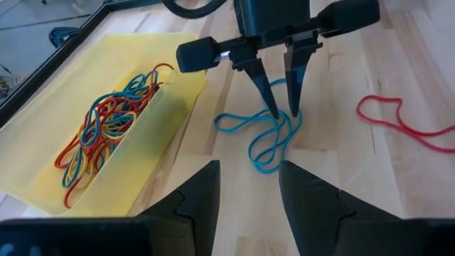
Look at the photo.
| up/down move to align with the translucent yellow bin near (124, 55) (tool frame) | up by 4 cm |
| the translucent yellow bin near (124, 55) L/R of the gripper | left |
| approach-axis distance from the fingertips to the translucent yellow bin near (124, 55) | 31 cm |
